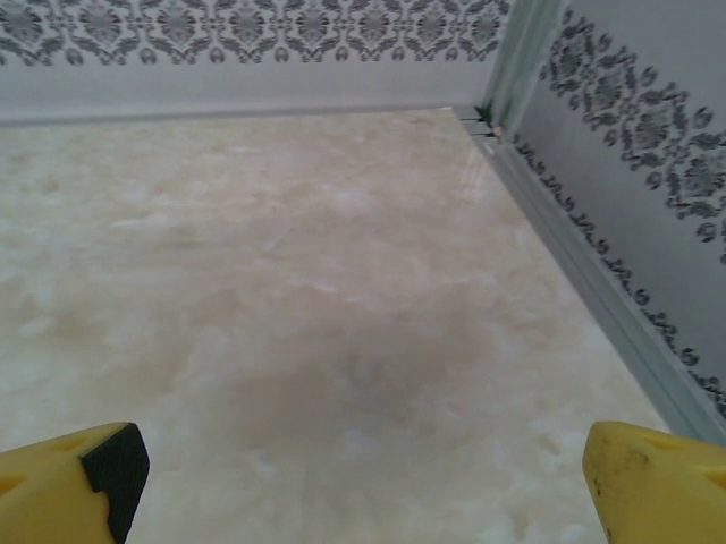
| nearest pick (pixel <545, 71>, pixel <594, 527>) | pixel <594, 527> |
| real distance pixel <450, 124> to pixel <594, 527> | 36.8 centimeters |
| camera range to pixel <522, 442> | 25.0 centimeters |
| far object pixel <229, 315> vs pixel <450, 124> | pixel <450, 124> |
